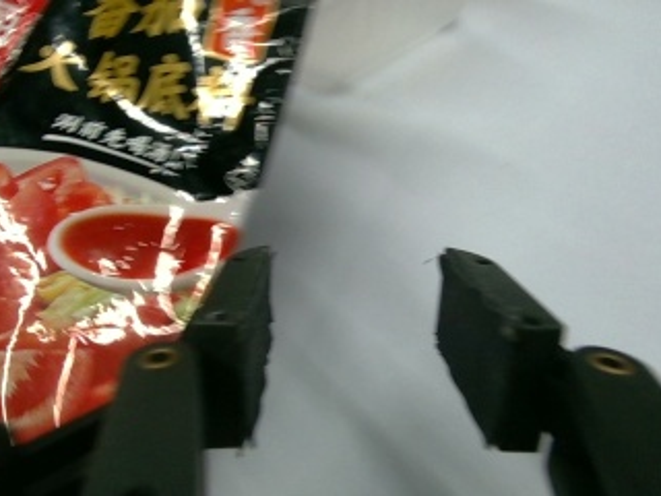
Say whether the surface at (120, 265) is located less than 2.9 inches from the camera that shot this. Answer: No
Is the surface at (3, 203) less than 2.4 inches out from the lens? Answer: No
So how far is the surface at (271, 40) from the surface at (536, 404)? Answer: 4.7 inches
